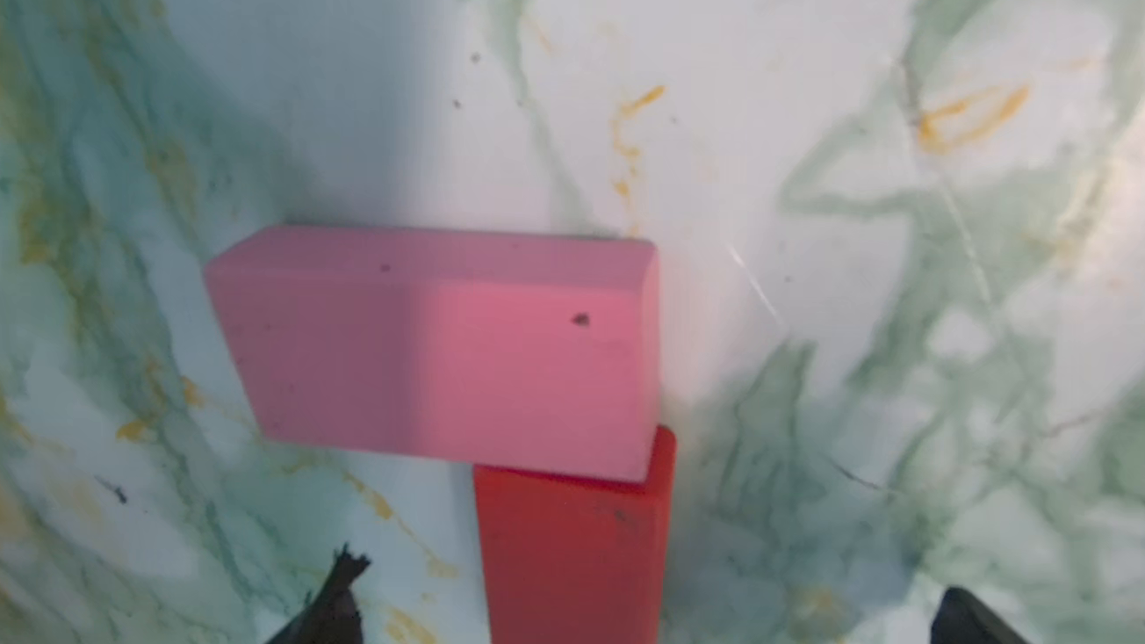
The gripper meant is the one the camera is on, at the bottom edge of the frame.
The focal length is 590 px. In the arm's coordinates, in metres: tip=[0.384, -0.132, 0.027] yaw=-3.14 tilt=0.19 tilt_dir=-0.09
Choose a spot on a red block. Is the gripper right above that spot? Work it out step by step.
Red block: pixel (572, 592)
Where the gripper would land: (636, 614)
Offset right in the picture ~ -0.010 m
Offset up in the picture ~ 0.003 m
Picture right, in the arm's axes = (cos(yaw), sin(yaw)) = (cos(-3.14), sin(-3.14)) = (-1.000, -0.002)
Picture up, in the arm's axes = (-sin(yaw), cos(yaw)) = (0.002, -1.000)
Move = offset right * picture right + offset up * picture up = -0.010 * (-1.000, -0.002) + 0.003 * (0.002, -1.000) = (0.010, -0.003) m
Goal = tip + move = (0.384, -0.132) + (0.010, -0.003) = (0.394, -0.135) m
Length of the move = sqrt(0.010**2 + (-0.003)**2) = 0.010 m
Lined up (within 0.02 m)? 0.010 < 0.02, so yes
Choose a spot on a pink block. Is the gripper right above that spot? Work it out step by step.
Pink block: pixel (438, 346)
Where the gripper would land: (636, 614)
Offset right in the picture ~ -0.026 m
Offset up in the picture ~ 0.047 m
Picture right, in the arm's axes = (cos(yaw), sin(yaw)) = (cos(-3.14), sin(-3.14)) = (-1.000, -0.002)
Picture up, in the arm's axes = (-sin(yaw), cos(yaw)) = (0.002, -1.000)
Move = offset right * picture right + offset up * picture up = -0.026 * (-1.000, -0.002) + 0.047 * (0.002, -1.000) = (0.026, -0.047) m
Goal = tip + move = (0.384, -0.132) + (0.026, -0.047) = (0.410, -0.179) m
Length of the move = sqrt(0.026**2 + (-0.047)**2) = 0.054 m
Lined up (within 0.02 m)? 0.054 >= 0.02, so no
